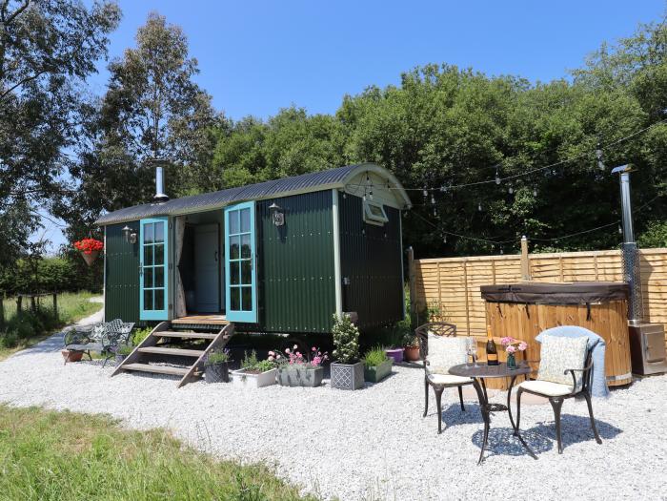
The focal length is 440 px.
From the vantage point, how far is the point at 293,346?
24.9 ft

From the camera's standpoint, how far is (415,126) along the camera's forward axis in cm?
1438

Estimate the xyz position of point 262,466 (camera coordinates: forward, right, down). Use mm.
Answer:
(3523, -574, 1742)

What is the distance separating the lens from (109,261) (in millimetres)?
9695

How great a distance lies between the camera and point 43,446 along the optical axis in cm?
386

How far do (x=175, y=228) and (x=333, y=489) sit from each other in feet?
22.1

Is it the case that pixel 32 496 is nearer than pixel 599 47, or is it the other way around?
pixel 32 496

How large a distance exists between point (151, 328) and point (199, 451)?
18.2 ft

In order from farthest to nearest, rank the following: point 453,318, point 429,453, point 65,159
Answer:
point 65,159
point 453,318
point 429,453

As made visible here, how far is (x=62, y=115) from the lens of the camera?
14211 mm

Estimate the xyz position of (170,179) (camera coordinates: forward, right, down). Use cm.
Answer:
(1681, -631, -272)

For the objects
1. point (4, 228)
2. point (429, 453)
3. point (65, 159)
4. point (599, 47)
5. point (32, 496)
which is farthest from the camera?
point (599, 47)

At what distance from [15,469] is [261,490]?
6.06 feet

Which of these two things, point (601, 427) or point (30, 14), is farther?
point (30, 14)

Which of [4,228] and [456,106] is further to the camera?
[456,106]

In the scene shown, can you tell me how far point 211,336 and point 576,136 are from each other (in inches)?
509

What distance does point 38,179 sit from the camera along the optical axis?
13.3 meters

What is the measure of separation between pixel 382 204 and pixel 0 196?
1133 centimetres

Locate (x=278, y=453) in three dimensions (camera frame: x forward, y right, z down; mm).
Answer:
(3863, -486, 1800)

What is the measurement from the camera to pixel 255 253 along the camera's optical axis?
7.41 metres

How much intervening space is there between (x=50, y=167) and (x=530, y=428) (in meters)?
14.3

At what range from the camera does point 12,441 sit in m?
3.96

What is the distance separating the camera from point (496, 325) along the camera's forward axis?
20.0 feet
